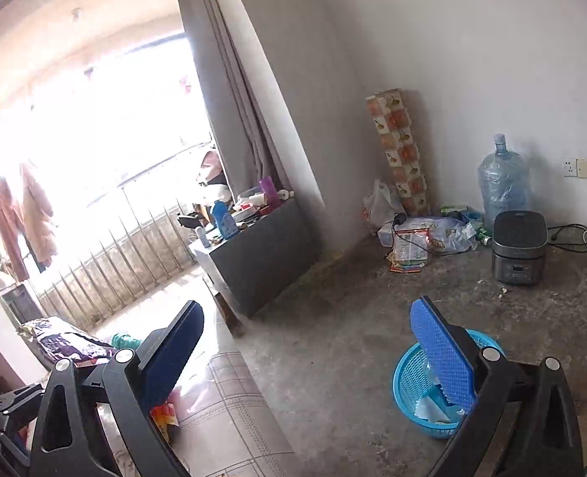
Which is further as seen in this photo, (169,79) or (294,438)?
(169,79)

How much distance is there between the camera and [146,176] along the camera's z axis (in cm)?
212.9

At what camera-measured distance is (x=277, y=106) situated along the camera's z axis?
1250 mm

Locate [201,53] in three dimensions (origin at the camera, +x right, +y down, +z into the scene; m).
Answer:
(-0.580, -1.126, 1.198)

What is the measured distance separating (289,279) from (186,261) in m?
1.484

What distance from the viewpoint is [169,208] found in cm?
230.3

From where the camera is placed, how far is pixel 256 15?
0.988 meters

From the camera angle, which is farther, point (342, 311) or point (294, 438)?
point (342, 311)

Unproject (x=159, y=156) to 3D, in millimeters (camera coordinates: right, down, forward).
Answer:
(-1349, -803, 2221)

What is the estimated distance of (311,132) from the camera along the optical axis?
127.4cm

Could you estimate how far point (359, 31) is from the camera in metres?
1.143

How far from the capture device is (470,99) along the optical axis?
907 mm

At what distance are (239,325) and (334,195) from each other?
0.869 meters

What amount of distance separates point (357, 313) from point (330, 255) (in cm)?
57.3

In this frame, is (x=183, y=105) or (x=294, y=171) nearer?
(x=294, y=171)

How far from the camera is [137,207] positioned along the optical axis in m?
2.136

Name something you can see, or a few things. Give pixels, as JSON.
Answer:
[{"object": "purple bag", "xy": [71, 343]}]

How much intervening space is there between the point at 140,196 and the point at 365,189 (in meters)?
2.021
